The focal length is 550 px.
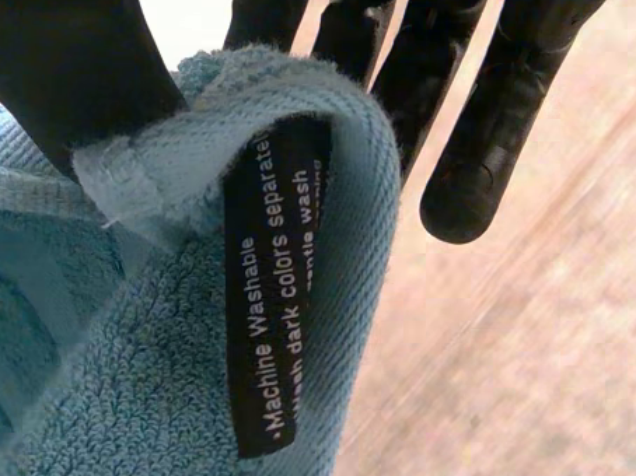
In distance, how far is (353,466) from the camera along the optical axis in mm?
648

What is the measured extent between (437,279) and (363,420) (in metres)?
0.192

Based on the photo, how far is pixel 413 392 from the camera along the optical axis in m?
0.656

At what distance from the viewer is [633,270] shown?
0.617 m

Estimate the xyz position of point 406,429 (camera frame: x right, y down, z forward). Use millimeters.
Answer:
(102, 220, 645)

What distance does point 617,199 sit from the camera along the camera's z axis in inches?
25.21

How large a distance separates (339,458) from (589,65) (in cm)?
56.0

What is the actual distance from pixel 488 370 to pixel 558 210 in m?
0.203

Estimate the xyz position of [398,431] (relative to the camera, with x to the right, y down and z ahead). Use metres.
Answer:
(0.092, 0.224, 0.646)

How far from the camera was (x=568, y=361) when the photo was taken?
0.615 meters

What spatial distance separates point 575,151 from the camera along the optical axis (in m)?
0.667

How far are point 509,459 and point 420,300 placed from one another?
0.648 ft

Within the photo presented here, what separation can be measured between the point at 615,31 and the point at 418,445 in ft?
1.787

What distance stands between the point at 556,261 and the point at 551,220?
49 mm

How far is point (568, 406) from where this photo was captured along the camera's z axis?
0.602 metres

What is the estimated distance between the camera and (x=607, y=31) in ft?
2.228

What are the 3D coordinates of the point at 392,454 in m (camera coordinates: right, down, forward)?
(0.085, 0.247, 0.639)

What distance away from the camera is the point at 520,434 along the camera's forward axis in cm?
60.8
